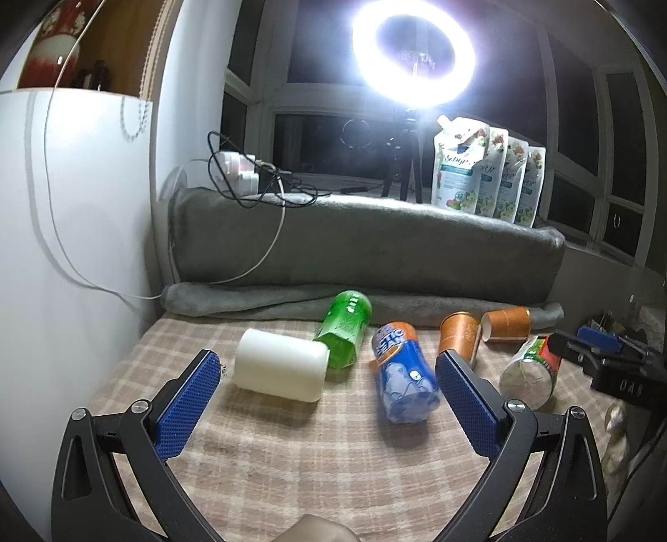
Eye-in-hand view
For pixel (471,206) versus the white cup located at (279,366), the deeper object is pixel (471,206).
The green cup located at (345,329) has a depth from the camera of 31.6 centimeters.
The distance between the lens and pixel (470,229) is 39.6 centimeters.
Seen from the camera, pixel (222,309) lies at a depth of 38.8 centimeters.
